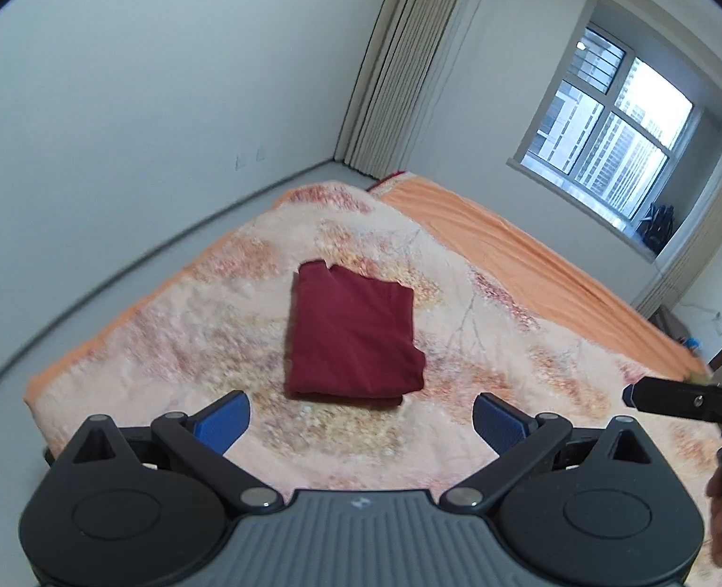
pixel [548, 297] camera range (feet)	3.9
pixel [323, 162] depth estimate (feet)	8.9
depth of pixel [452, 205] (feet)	4.8
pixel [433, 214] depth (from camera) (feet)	4.4
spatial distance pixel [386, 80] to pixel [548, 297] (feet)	6.6
